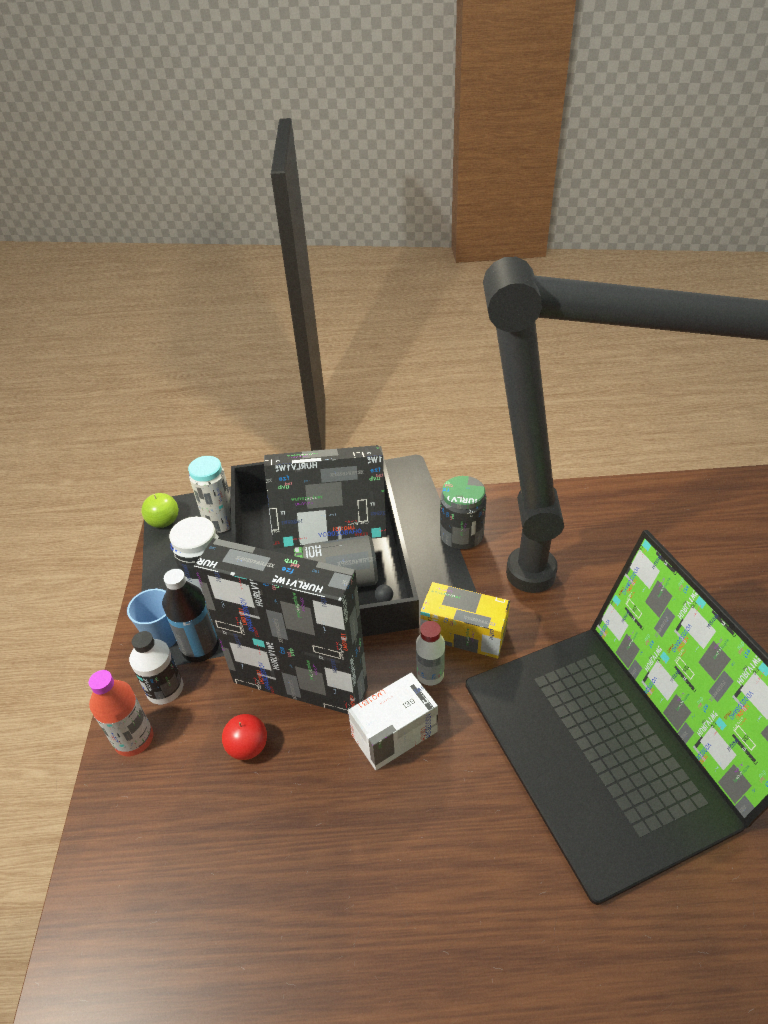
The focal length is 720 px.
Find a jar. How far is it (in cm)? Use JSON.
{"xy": [211, 491], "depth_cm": 131.8}
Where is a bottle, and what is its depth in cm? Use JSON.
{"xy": [430, 654], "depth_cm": 107.9}
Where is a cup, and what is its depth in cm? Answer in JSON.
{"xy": [149, 612], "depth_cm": 121.1}
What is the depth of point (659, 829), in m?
0.952
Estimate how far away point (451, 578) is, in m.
1.291
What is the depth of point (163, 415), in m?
2.961
